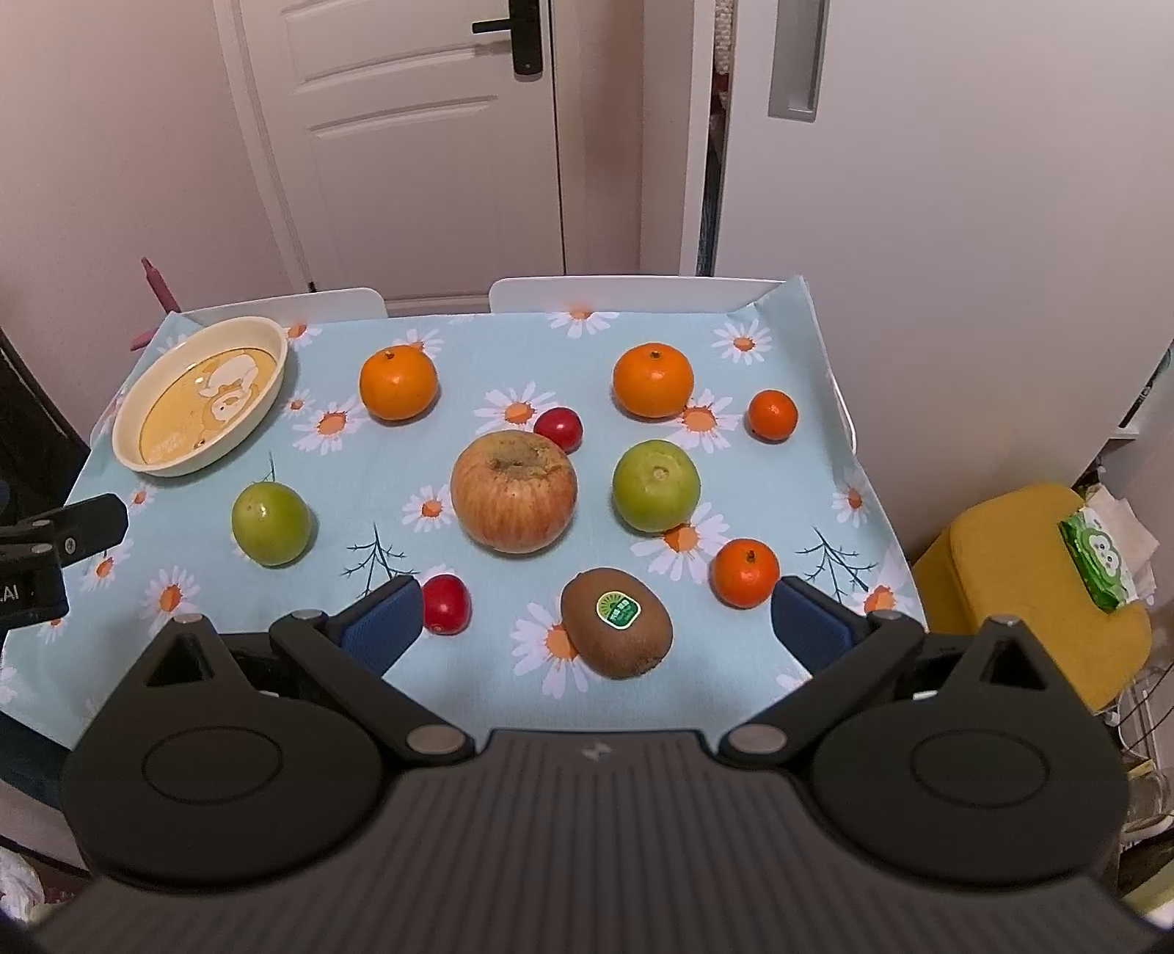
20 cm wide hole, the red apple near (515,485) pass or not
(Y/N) Y.
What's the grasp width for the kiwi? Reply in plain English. The span of the kiwi from edge to edge is 5 cm.
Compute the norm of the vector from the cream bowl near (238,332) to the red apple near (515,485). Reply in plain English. Between the cream bowl near (238,332) and the red apple near (515,485), the distance is 39 cm.
